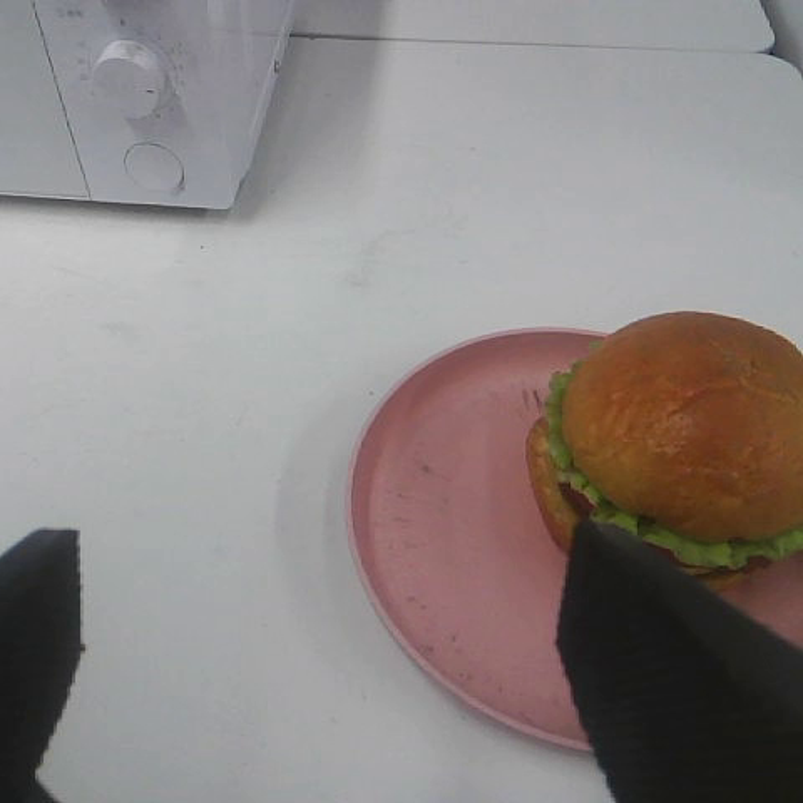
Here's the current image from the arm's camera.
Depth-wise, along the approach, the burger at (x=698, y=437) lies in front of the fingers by 0.179 meters.
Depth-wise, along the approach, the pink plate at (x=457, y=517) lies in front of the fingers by 0.247 meters.
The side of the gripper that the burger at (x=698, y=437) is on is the right.
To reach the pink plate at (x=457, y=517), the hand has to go right.
